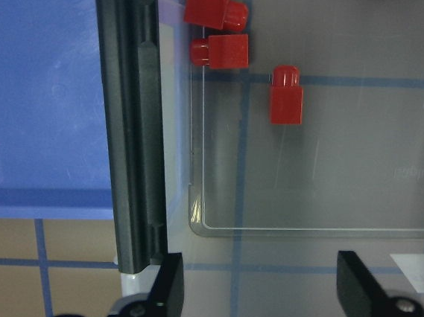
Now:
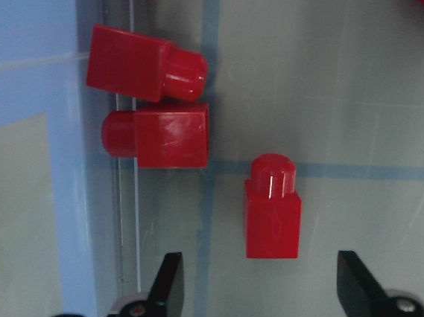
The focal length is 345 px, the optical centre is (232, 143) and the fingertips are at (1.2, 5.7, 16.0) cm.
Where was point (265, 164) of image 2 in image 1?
[281, 68]
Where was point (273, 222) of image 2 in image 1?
[286, 100]
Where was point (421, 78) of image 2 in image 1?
[374, 18]
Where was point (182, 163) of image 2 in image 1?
[235, 66]
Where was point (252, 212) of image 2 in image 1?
[274, 94]
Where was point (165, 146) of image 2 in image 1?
[225, 56]
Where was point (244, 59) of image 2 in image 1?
[267, 9]
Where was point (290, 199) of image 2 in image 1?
[295, 87]
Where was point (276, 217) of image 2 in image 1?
[288, 97]
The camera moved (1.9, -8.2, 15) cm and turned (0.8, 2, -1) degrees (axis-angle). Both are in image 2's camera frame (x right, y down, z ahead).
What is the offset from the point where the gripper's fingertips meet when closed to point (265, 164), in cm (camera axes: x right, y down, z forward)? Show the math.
In image 1: (281, 68)
Lens distortion: small
With the camera's turn undone = (281, 68) rotated by (-0.8, -2, 1) degrees = (270, 74)
Disparity in y = 74 - 164 = -90 px
Pixels from centre = 74 - 143 = -69 px
Depth = (focal length · move down - pixels from centre · move ahead) / disparity = (345 · (-8.2) - (-69) · 15) / (-90) = (-2829 - (-1035)) / (-90) = -1794 / (-90) = 19.9 cm
Right of the camera = (x - centre x) · depth / focal length = (265 - 232) · 19.9 / 345 = 1.9 cm
Down from the camera = (y - centre y) · depth / focal length = (164 - 143) · 19.9 / 345 = 1.2 cm
From the fingertips = (right, down, depth) - fingertips = (1.9, 1.2, 19.9) - (1.2, 5.7, 16.0) = (0.7, -4.5, 3.9) cm
Is that point where the fingertips would close? no
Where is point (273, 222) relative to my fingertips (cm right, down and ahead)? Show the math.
In image 1: (286, 100)
Lens distortion: small
With the camera's turn undone = (286, 100) rotated by (-0.8, -2, 1) degrees = (274, 106)
Disparity in y = 106 - 222 = -116 px
Pixels from centre = 106 - 143 = -37 px
Depth = (focal length · move down - pixels from centre · move ahead) / disparity = (345 · (-8.2) - (-37) · 15) / (-116) = (-2829 - (-555)) / (-116) = -2274 / (-116) = 19.6 cm
Right of the camera = (x - centre x) · depth / focal length = (273 - 232) · 19.6 / 345 = 2.3 cm
Down from the camera = (y - centre y) · depth / focal length = (222 - 143) · 19.6 / 345 = 4.5 cm
From the fingertips = (right, down, depth) - fingertips = (2.3, 4.5, 19.6) - (1.2, 5.7, 16.0) = (1.1, -1.2, 3.6) cm
Is that point where the fingertips would close? no
